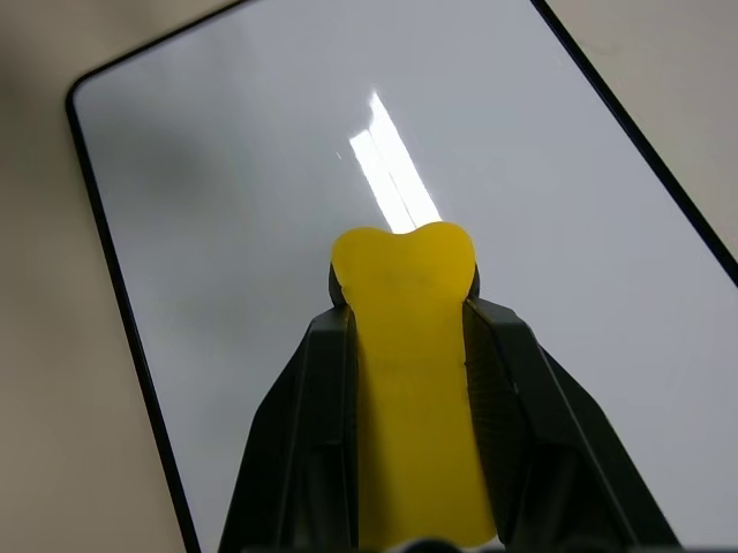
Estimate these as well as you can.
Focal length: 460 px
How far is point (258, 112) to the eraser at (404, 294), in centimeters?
12.5 centimeters
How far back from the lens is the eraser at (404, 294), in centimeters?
9.5 centimeters
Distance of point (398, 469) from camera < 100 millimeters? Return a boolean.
true
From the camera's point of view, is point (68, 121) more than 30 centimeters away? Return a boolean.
false
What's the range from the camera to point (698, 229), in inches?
6.2 inches
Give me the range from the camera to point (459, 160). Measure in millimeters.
170 millimeters
